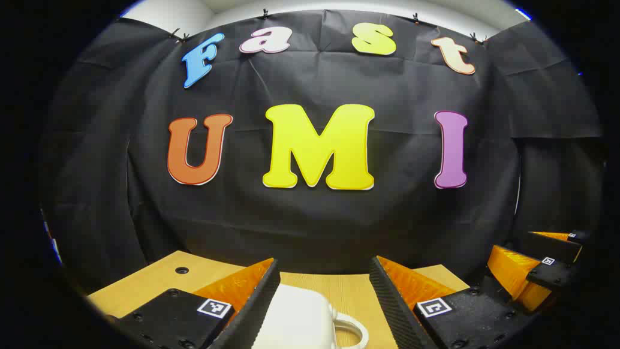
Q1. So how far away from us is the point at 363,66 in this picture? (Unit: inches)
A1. Roughly 22.8 inches from the viewpoint.

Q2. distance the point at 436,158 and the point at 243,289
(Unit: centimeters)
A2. They're about 66.3 centimeters apart.

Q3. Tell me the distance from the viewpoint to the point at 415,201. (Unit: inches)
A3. The point at 415,201 sits about 21.3 inches away.

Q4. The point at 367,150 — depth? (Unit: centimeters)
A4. The depth is 56.0 centimeters.

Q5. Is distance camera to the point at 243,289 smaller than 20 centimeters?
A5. yep

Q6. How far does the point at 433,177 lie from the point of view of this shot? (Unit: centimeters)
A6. 53.7 centimeters from the camera.

